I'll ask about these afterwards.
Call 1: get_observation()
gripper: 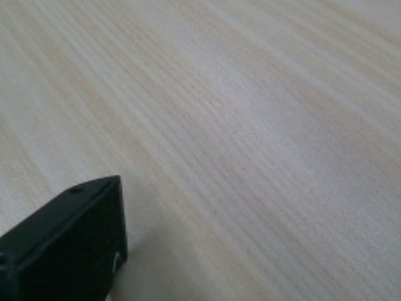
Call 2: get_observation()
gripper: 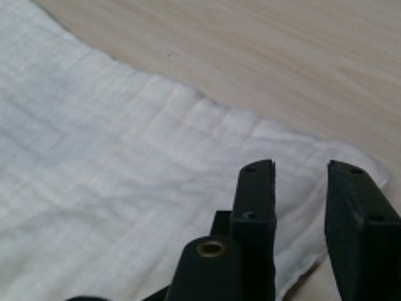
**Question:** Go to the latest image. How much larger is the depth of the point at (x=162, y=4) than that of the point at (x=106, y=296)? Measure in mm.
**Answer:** 78

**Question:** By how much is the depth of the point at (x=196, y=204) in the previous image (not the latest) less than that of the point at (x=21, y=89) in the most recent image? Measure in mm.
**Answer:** 103

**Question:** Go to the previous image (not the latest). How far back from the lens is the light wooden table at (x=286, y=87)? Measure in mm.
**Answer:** 121

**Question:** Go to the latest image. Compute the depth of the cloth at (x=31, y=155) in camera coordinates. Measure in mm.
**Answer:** 186

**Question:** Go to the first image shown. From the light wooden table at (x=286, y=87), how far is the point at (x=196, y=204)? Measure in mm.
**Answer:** 49

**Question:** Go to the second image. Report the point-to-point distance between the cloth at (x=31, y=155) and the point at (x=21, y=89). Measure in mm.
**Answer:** 43

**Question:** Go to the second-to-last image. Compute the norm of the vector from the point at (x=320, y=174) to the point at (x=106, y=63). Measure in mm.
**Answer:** 84

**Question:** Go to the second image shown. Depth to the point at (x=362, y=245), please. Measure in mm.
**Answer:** 68

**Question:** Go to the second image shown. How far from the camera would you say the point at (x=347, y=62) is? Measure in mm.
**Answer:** 177

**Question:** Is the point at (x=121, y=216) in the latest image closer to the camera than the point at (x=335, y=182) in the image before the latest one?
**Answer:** No

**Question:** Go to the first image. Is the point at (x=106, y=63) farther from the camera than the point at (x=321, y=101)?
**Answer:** Yes

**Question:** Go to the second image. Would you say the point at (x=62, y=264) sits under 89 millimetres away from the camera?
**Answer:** No

